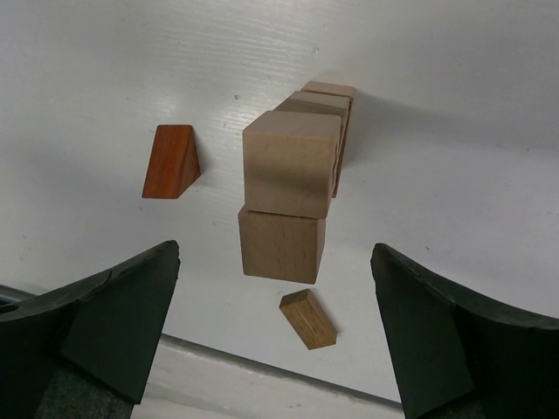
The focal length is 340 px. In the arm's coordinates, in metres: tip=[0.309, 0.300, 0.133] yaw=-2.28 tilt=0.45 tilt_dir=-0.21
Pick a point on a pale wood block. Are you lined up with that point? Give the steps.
Pale wood block: pixel (282, 246)
Going straight down, the gripper lands at: (274, 250)
Offset right in the image ≈ 0.008 m
Offset up in the image ≈ 0.016 m
Image right, in the arm's axes = (cos(yaw), sin(yaw)) = (cos(-2.28), sin(-2.28)) = (-0.651, -0.759)
Image up, in the arm's axes = (-sin(yaw), cos(yaw)) = (0.759, -0.651)
Move = offset right × image right + offset up × image up = 0.008 × (-0.651, -0.759) + 0.016 × (0.759, -0.651) = (0.007, -0.016) m
Target = tip + move = (0.309, 0.300) + (0.007, -0.016) = (0.316, 0.284) m
Distance to move = √(0.007² + (-0.016)²) = 0.017 m
Lined up (within 0.02 m)? 0.017 < 0.02, so yes
